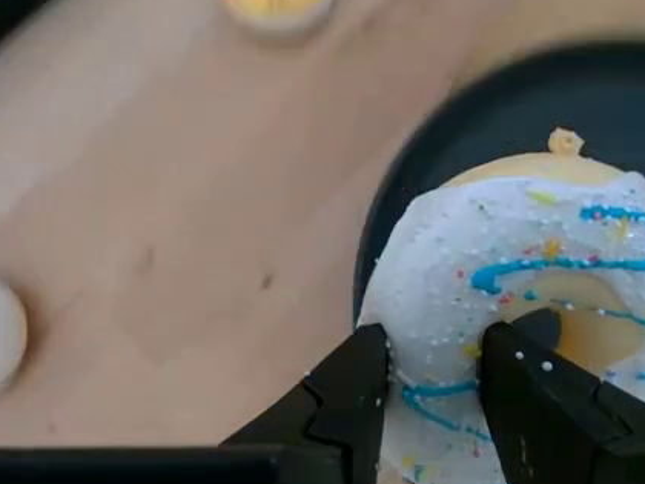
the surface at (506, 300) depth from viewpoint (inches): 3.6
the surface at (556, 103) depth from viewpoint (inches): 7.0
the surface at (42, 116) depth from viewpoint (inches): 9.2
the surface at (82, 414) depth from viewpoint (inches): 8.1
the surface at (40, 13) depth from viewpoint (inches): 9.6
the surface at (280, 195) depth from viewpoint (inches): 8.2
